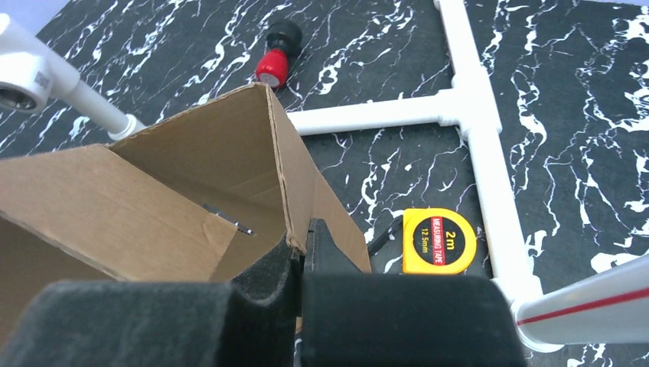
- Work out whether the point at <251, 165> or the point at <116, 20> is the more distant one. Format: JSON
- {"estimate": "point at <116, 20>"}
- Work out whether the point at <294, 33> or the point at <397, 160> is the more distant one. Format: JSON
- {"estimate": "point at <294, 33>"}
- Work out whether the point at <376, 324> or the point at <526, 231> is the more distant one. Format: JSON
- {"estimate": "point at <526, 231>"}
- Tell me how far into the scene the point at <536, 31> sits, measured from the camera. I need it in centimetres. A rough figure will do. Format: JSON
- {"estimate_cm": 35}
